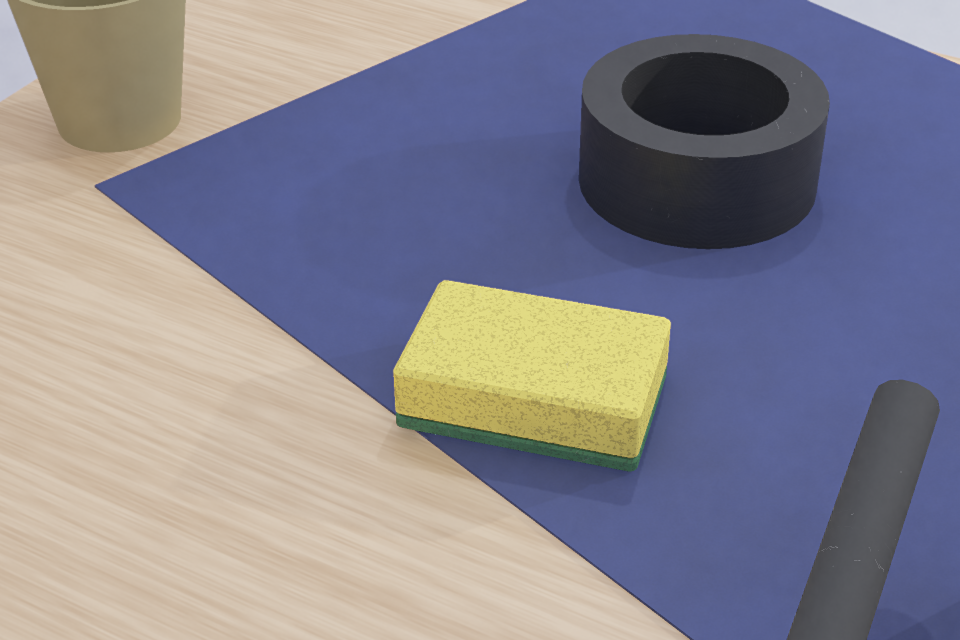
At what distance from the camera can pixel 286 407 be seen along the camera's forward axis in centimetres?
63.2

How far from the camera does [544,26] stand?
0.88 metres

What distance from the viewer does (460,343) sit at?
61.4cm

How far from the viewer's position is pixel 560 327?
0.62 meters

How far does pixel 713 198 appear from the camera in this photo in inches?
27.42

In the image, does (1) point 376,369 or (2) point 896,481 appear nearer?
(2) point 896,481

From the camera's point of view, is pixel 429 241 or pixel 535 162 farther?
pixel 535 162

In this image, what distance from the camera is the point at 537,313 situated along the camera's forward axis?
24.77 inches

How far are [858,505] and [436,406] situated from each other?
0.578 ft

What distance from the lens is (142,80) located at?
29.92 inches

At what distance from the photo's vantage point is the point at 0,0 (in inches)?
118.00

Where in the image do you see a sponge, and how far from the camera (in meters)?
(533,374), 0.599 meters

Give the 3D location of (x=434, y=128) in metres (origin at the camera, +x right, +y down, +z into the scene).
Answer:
(-0.023, -0.095, 0.797)

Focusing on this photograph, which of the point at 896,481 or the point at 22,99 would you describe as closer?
the point at 896,481

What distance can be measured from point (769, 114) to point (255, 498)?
1.044ft

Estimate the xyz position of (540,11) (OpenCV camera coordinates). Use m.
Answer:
(0.034, -0.173, 0.896)

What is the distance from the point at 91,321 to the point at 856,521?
342 millimetres

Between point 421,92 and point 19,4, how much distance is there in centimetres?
20.5
